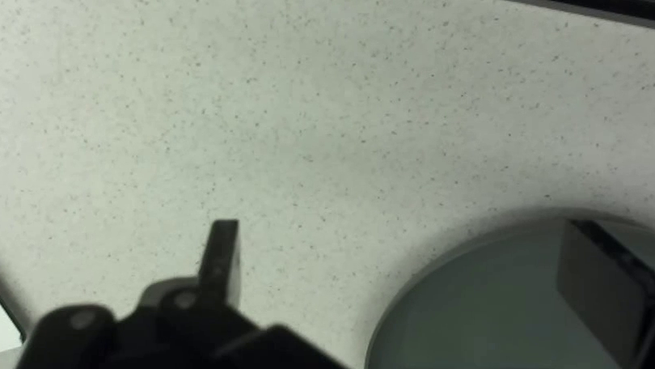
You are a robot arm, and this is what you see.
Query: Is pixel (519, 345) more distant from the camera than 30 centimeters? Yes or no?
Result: Yes
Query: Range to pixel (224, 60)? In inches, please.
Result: 14.0 inches
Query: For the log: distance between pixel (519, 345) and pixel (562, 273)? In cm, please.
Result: 31.5 centimeters
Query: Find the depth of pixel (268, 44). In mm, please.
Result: 350 millimeters
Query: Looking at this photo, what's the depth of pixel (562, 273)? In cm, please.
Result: 16.6 centimeters
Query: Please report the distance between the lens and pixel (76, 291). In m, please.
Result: 0.452 meters
